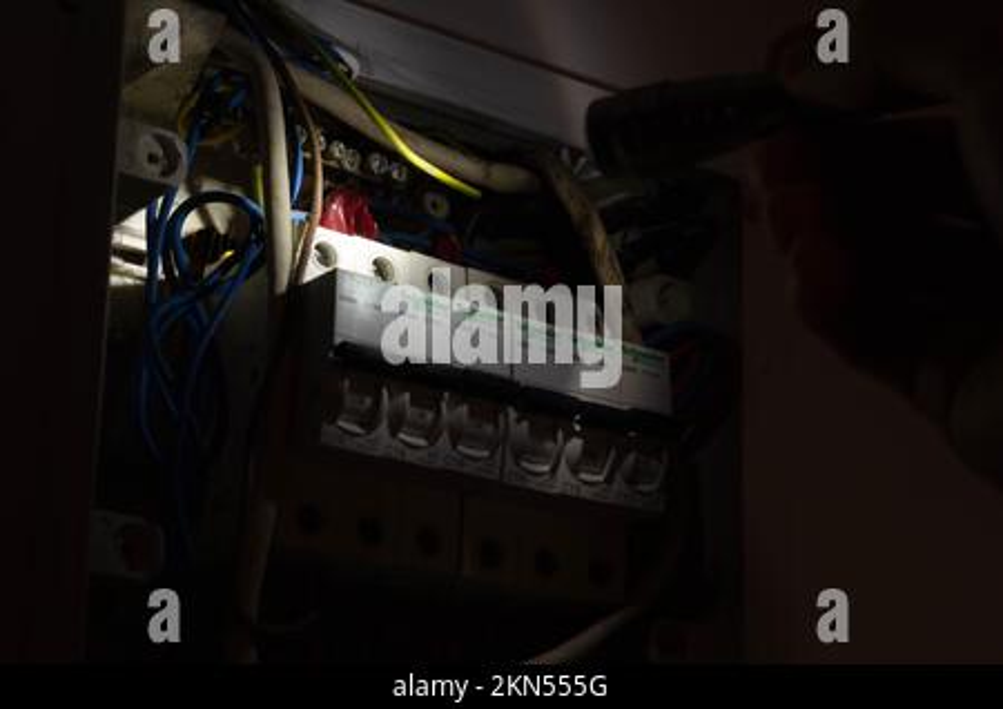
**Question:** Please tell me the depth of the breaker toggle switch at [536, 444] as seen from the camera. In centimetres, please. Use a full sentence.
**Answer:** The breaker toggle switch at [536, 444] lies at roughly 81 centimeters from the camera.

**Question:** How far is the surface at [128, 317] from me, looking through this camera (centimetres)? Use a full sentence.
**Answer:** In this image, the depth of the surface at [128, 317] is roughly 79 centimeters.

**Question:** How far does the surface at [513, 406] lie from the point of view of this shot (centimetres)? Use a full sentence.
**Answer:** From where the picture was taken, the surface at [513, 406] is about 80 centimeters away.

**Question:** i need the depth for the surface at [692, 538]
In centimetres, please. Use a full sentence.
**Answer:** The distance between the lens and the surface at [692, 538] is 85 centimeters.

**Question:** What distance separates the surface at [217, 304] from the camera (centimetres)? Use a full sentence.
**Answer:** From where the picture was taken, the surface at [217, 304] is about 79 centimeters away.

